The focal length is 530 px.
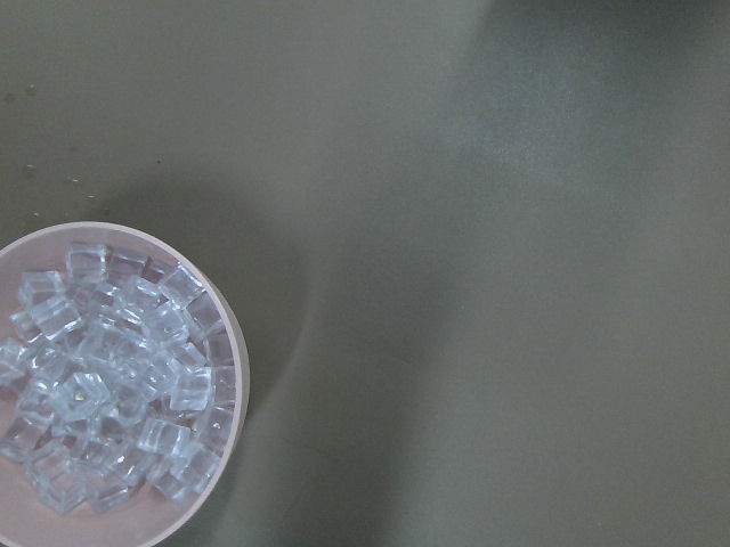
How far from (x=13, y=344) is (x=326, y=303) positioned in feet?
0.698

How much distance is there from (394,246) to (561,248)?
0.121 metres

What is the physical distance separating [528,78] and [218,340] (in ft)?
0.960

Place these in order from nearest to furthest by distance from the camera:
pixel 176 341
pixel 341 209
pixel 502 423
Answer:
pixel 176 341 < pixel 502 423 < pixel 341 209

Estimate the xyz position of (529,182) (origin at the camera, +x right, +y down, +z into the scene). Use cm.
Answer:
(11.9, -6.5, 38.6)

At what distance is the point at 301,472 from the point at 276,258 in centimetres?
15.9

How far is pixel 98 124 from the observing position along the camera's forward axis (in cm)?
42.8

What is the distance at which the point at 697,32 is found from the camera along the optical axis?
382 millimetres

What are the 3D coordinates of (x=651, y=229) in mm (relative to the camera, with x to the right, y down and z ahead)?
(202, -30, 374)

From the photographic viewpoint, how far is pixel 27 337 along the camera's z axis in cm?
35.4

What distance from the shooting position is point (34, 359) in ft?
1.154

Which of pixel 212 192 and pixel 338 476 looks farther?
pixel 212 192

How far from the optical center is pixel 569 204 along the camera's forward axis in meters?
0.381

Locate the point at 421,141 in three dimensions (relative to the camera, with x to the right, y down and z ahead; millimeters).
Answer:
(41, -98, 397)

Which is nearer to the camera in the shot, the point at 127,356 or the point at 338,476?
the point at 127,356

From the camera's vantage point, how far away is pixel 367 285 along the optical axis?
0.392 m

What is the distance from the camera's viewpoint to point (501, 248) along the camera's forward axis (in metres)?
0.384

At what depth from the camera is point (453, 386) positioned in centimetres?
37.9

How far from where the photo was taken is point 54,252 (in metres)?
0.344

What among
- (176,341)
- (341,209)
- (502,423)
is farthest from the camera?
(341,209)

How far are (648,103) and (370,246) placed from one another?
0.745 feet

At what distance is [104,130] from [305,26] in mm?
182
